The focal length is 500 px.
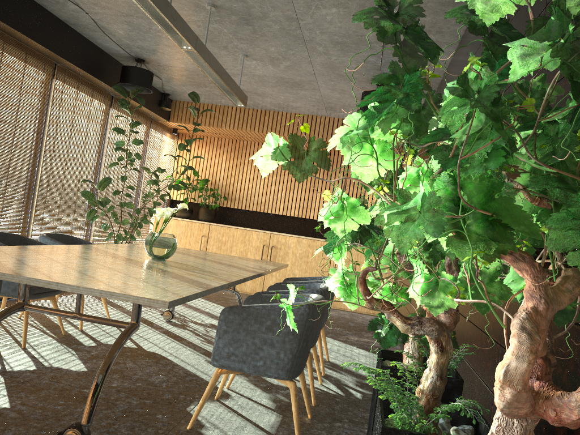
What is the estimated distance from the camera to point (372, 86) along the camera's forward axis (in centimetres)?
699

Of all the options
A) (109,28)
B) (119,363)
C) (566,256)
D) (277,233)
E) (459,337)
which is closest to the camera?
(566,256)

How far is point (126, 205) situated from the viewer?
8.87 metres

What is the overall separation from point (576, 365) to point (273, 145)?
3.85ft

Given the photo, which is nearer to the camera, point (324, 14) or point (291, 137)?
point (291, 137)

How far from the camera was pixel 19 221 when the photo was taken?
6228 mm

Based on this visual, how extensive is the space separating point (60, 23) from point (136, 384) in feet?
14.9

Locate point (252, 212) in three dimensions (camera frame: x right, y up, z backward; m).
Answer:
(-0.79, 0.10, -10.63)

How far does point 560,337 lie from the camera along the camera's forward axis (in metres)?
1.60

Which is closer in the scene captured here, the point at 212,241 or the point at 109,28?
the point at 109,28

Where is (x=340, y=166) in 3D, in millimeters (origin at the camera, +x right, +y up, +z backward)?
(1049, 1061, -10393)

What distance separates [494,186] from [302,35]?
5.14m

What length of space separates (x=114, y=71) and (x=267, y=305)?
5.60 m

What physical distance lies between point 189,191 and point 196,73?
3.20 m

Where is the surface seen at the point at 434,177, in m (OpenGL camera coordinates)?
(0.25, 0.07, -0.86)

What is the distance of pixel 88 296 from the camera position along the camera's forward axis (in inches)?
284

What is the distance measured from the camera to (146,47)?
670cm

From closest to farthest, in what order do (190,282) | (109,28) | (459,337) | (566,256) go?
(566,256) < (459,337) < (190,282) < (109,28)

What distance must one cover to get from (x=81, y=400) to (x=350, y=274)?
272cm

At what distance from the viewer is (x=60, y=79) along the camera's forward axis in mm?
6619

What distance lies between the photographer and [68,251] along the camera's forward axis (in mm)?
4141

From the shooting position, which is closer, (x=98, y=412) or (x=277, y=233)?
(x=98, y=412)

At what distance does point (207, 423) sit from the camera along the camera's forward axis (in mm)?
3384
